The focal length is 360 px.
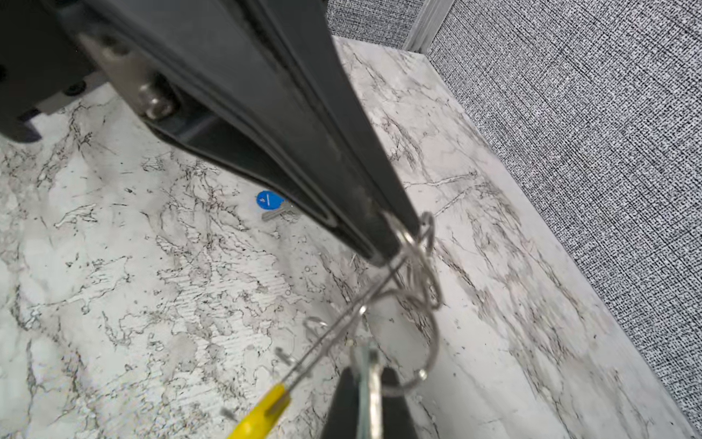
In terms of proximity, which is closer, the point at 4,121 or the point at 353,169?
the point at 353,169

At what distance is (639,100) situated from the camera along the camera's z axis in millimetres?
482

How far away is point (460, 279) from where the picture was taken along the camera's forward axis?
17.05 inches

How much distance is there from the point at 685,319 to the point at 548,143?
0.981 feet

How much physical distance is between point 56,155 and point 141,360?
0.638 ft

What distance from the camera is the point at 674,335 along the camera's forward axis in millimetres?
479

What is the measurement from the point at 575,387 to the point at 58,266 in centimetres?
50.4

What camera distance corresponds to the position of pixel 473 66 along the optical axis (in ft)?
2.334

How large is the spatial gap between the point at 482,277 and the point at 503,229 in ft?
0.357

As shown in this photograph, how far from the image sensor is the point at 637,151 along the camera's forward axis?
493 millimetres

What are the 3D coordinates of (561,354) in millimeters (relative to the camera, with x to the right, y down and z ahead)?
(250, 148, 428)

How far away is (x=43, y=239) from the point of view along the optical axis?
0.293m

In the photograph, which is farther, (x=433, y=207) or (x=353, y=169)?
(x=433, y=207)

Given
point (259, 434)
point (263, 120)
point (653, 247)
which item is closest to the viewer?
point (263, 120)

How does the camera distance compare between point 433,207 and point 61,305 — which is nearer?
point 61,305

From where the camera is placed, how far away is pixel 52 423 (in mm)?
241

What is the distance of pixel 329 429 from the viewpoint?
0.248 ft

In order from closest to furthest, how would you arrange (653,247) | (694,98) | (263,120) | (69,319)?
1. (263,120)
2. (69,319)
3. (694,98)
4. (653,247)

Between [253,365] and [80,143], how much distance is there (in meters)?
0.252

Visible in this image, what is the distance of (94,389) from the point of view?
256 millimetres

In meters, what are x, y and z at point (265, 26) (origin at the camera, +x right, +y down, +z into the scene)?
(-0.015, -0.032, 0.062)

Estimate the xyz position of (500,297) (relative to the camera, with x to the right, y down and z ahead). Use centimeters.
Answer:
(18.4, 8.7, 44.1)

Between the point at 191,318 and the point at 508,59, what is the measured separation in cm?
65.2
